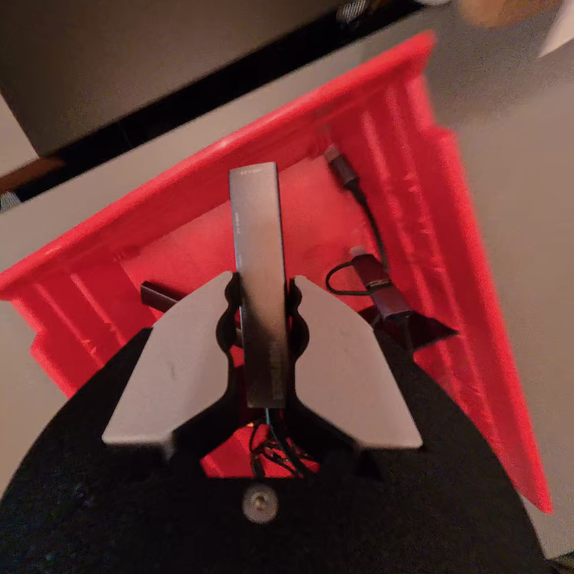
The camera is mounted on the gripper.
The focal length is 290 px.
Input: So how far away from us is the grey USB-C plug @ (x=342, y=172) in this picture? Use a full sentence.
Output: The grey USB-C plug @ (x=342, y=172) lies at roughly 20.6 centimetres from the camera.
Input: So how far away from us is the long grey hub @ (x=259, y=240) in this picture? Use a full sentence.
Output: The long grey hub @ (x=259, y=240) lies at roughly 12.6 centimetres from the camera.
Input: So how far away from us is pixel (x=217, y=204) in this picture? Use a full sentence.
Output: Pixel (x=217, y=204) lies at roughly 21.1 centimetres from the camera.
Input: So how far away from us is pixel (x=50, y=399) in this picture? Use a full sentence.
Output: Pixel (x=50, y=399) lies at roughly 24.5 centimetres from the camera.
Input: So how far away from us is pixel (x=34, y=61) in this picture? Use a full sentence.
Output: Pixel (x=34, y=61) lies at roughly 18.4 centimetres from the camera.
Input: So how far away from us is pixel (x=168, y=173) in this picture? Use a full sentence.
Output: Pixel (x=168, y=173) lies at roughly 11.8 centimetres from the camera.
